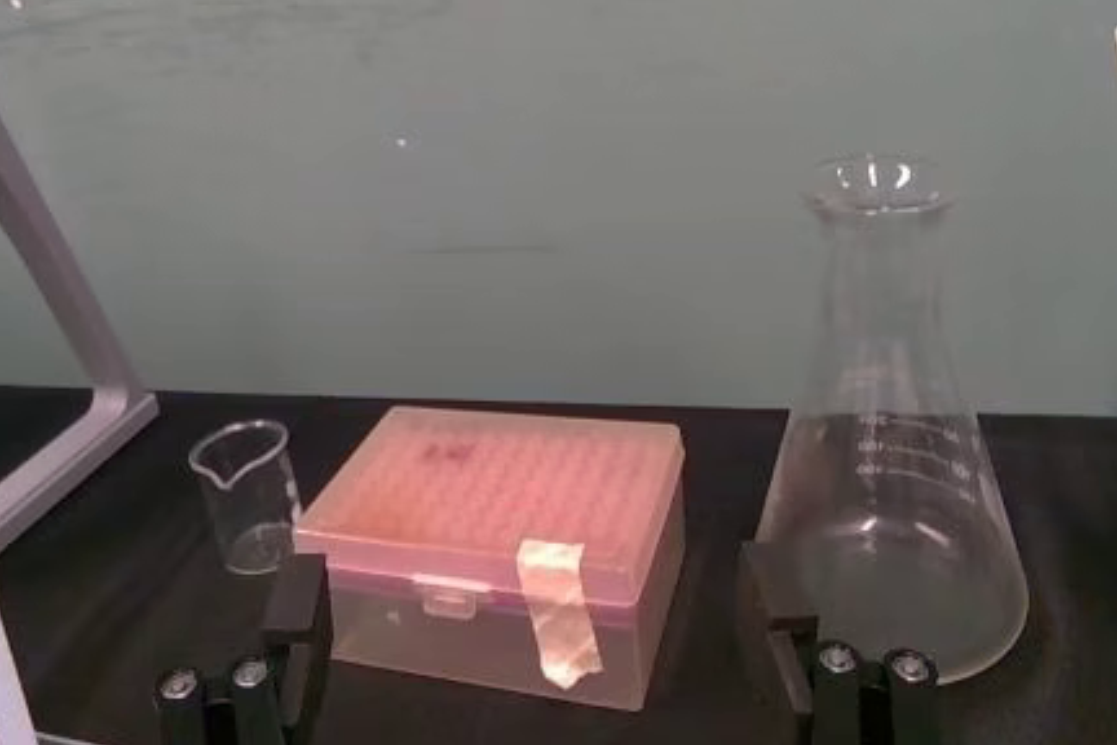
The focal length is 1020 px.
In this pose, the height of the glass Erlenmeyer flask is 14.7 cm.
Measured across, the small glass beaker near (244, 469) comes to 3.4 cm.
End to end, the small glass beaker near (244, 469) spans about 5.8 cm.
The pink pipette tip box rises 5.6 cm from the table.
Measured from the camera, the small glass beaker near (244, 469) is 38.3 cm away.
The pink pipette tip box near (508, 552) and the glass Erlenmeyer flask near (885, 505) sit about 11.3 cm from each other.
